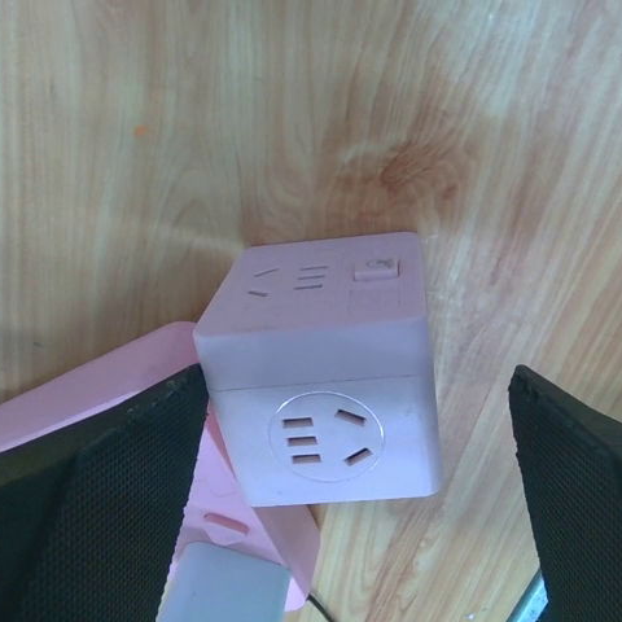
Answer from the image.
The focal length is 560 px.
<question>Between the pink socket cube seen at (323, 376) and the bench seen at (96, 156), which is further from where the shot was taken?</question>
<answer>bench</answer>
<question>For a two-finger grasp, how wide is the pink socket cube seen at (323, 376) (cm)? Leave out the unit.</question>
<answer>5.7</answer>
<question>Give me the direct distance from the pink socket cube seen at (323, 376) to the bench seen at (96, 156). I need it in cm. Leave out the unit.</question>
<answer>10.6</answer>
